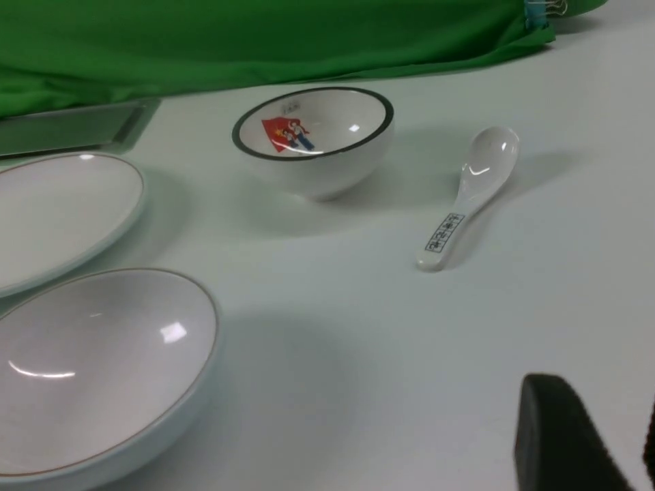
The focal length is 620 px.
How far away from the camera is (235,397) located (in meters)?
0.313

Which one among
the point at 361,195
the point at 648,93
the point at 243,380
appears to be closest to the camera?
the point at 243,380

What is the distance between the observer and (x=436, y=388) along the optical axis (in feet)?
0.962

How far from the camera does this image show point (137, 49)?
642 millimetres

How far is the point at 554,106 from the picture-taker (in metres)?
0.507

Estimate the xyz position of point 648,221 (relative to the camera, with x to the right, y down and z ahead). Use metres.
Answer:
(0.196, -0.015, 0.365)

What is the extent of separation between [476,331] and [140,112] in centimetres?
44.8

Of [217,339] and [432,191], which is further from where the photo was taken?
[432,191]

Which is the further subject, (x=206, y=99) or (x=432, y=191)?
(x=206, y=99)

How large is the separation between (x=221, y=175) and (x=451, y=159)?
0.183 m

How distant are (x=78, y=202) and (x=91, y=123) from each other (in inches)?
6.50

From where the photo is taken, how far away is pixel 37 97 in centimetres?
66.5

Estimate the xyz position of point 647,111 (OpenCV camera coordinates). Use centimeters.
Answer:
(25.3, -10.6, 47.3)

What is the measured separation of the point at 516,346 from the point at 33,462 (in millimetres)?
232

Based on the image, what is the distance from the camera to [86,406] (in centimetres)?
32.7

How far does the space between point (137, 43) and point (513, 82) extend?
1.211 feet

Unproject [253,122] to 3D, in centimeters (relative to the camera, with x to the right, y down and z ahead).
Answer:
(-5.3, -8.9, 45.8)

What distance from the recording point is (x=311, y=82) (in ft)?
2.081

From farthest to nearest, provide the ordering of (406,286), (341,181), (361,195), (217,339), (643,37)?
(643,37) > (361,195) > (341,181) > (406,286) > (217,339)

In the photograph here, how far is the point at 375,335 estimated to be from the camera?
0.329 meters

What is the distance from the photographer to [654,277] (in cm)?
32.6

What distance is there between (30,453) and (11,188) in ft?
0.946

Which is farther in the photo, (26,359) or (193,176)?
(193,176)
